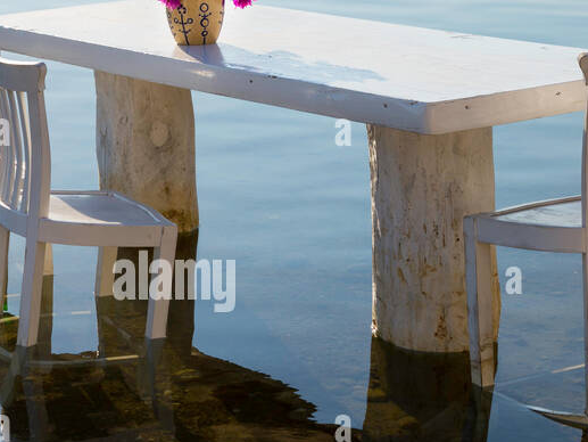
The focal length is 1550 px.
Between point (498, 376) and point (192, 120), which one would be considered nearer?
point (498, 376)

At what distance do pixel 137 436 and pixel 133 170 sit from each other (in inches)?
81.4

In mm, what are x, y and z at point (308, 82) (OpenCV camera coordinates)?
(43, -418, 4764)

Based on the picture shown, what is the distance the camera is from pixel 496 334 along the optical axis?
5.09 m

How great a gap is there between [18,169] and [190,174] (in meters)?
1.43

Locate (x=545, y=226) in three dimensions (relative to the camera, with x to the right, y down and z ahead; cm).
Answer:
(70, 2, 441)

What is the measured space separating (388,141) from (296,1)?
23.0 ft

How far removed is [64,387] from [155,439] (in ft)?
1.70

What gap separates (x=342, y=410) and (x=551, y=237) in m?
0.78

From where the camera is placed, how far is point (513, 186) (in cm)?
712

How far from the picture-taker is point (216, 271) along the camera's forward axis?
591 cm

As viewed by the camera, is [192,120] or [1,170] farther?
[192,120]

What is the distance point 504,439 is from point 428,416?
0.85 feet

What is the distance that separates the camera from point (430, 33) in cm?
566

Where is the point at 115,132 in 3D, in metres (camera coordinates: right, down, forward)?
(-0.72, -0.36, 6.27)

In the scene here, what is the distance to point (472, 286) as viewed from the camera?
15.1 feet

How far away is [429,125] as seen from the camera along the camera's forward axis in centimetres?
438

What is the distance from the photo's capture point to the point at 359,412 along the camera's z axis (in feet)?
14.9

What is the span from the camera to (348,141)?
26.6ft

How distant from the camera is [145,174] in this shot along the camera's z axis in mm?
6241
